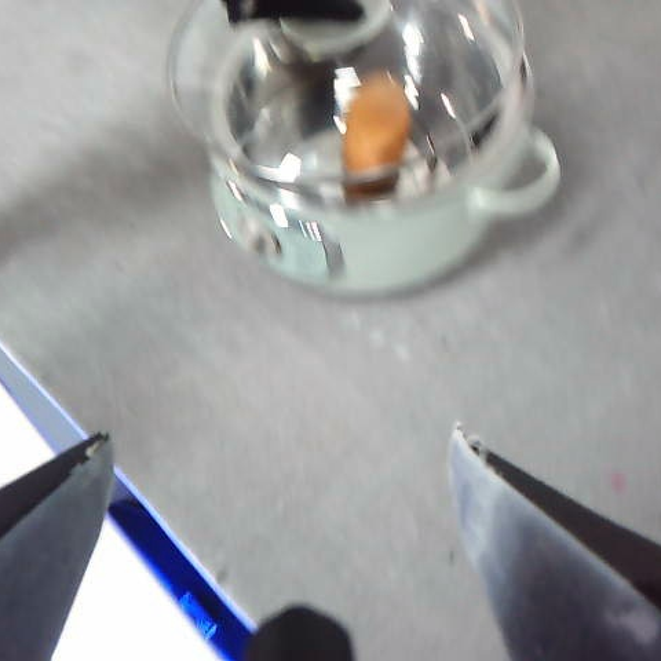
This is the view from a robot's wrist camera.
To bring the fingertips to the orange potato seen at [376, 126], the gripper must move 2.6 inches right, 1.8 inches up and 15.0 inches forward.
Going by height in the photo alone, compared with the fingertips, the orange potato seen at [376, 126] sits higher.
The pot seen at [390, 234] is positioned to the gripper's right.
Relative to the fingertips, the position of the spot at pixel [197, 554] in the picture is lower.
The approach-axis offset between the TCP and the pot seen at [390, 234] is 12.0 inches.
